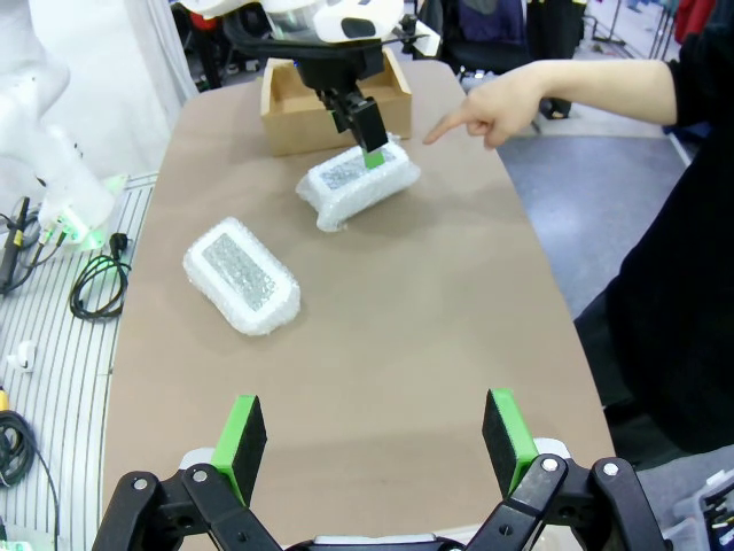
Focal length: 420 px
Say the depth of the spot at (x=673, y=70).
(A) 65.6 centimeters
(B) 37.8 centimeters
(B) 37.8 centimeters
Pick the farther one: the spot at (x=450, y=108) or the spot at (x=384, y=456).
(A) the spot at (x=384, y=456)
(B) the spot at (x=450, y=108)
(B) the spot at (x=450, y=108)
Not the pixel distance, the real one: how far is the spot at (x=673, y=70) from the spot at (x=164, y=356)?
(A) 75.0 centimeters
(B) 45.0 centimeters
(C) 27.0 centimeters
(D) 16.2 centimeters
(A) 75.0 centimeters
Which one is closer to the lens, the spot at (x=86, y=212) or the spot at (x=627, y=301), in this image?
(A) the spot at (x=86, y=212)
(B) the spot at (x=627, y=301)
(B) the spot at (x=627, y=301)
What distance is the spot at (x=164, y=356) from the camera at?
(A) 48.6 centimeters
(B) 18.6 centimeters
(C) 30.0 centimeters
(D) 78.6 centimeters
(A) 48.6 centimeters
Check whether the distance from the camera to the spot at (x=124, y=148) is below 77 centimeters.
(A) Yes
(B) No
(B) No
